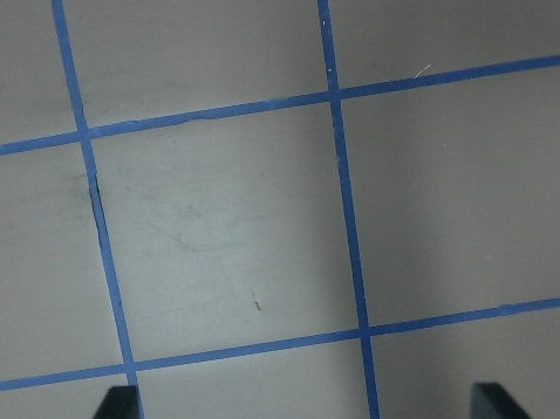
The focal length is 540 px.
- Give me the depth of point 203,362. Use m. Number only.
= 0.551
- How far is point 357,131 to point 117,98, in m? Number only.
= 0.229
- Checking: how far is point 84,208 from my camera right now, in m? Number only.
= 0.519
